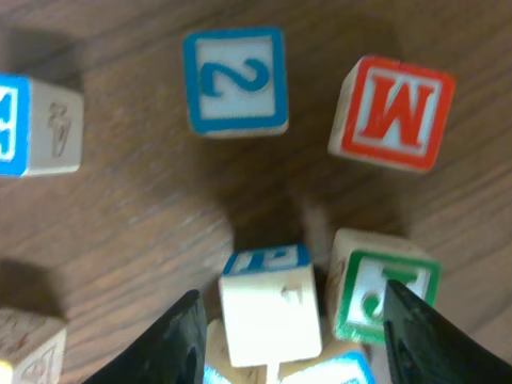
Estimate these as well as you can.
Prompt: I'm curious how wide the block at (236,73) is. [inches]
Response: around 1.2 inches

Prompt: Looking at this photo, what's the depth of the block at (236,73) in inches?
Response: around 4.1 inches

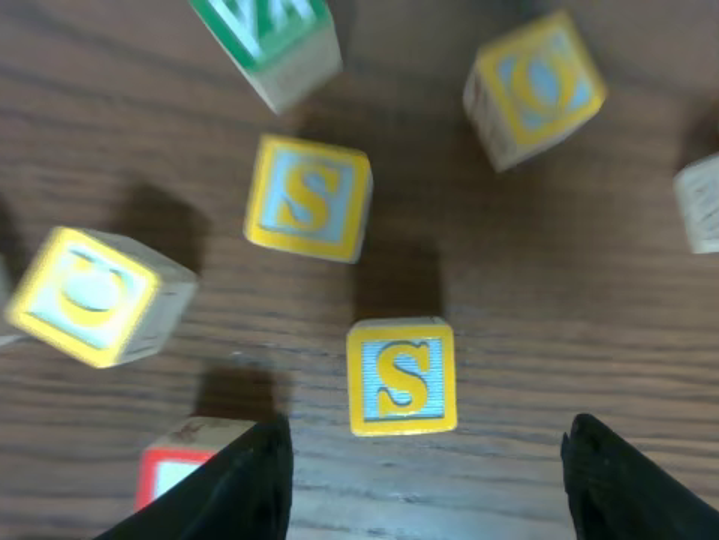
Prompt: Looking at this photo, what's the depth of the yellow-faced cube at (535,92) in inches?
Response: around 5.6 inches

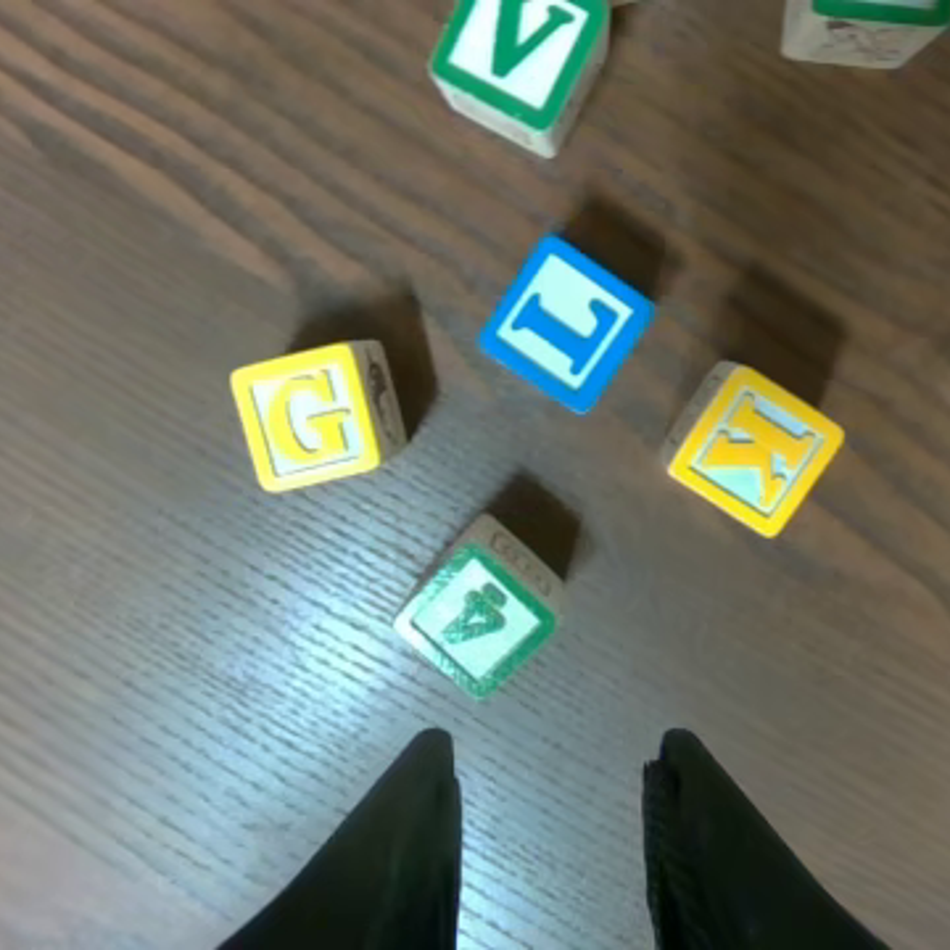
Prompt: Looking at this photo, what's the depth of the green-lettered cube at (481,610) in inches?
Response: around 8.1 inches

